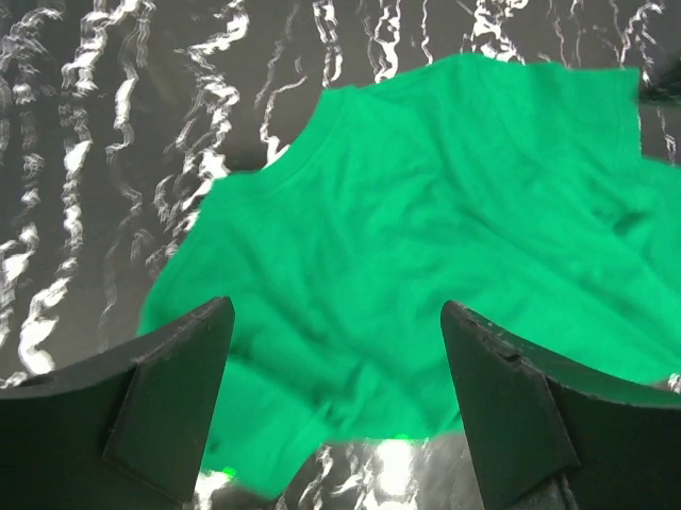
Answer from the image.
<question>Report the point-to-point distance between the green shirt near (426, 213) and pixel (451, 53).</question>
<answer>~16.8 centimeters</answer>
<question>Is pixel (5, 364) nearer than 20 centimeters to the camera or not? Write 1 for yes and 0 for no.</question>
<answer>0</answer>
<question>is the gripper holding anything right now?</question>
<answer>nothing that i can see, the jaws are open</answer>
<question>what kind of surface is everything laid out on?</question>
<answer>it's a dark, shiny surface with wavy streaks of reflected light.</answer>
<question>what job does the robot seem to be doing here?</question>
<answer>handling or folding a piece of fabric</answer>
